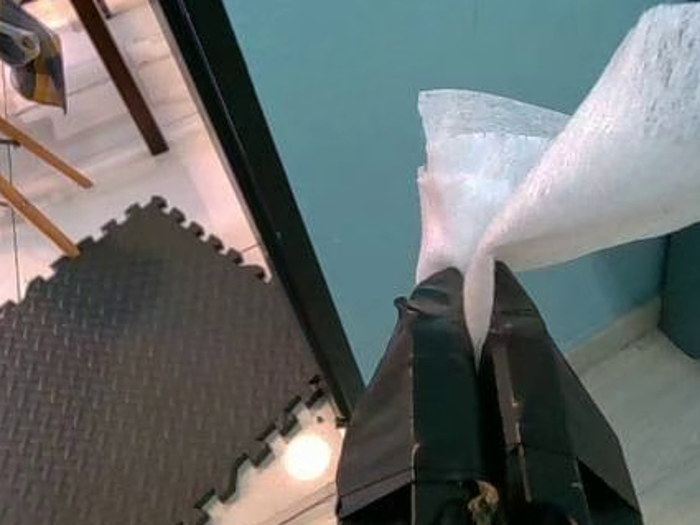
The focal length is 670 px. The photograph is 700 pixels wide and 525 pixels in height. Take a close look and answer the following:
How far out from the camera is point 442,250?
0.10 metres

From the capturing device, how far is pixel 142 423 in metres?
0.94

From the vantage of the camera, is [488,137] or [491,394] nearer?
[491,394]

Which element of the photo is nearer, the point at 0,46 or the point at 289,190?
the point at 289,190

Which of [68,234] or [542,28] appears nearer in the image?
[542,28]

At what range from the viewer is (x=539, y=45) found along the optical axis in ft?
1.69

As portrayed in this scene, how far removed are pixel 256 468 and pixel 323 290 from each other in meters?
0.40

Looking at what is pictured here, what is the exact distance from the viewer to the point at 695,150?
68 millimetres

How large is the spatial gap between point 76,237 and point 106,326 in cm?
25.4

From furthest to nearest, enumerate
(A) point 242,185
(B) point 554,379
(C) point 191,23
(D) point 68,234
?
(D) point 68,234, (A) point 242,185, (C) point 191,23, (B) point 554,379

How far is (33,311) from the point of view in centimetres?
115.7

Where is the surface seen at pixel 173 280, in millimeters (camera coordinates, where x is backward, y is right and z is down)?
(-1126, -290, 29)

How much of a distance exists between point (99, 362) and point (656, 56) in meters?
1.06

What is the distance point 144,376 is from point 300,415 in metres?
0.25

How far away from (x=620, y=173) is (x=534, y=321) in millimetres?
20

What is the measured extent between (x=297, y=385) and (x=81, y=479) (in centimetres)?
29.9

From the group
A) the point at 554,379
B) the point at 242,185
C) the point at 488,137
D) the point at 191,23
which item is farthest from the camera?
the point at 242,185

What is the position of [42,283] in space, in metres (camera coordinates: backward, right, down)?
(-1.200, -0.536, 0.036)

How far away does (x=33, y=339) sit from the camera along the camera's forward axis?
110.6 centimetres

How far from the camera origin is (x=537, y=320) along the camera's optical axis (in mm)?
78

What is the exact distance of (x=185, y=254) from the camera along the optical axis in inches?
45.84

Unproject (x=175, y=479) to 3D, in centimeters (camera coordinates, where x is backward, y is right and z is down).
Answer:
(-88.1, -22.0, 27.5)

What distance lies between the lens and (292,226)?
53.0 centimetres
